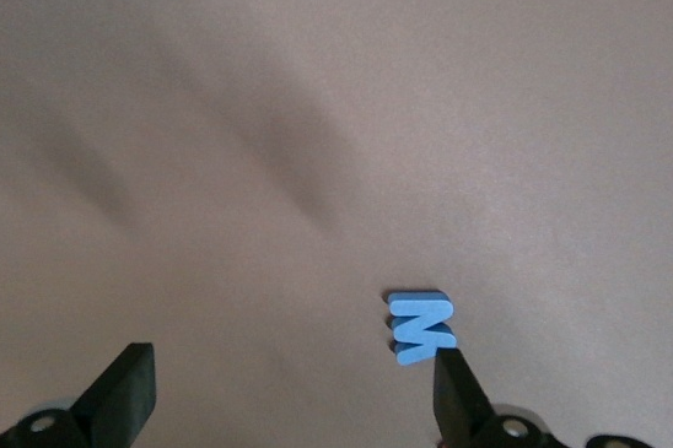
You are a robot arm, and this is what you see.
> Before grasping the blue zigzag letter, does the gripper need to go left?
nope
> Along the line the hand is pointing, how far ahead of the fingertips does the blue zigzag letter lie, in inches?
2.9 inches
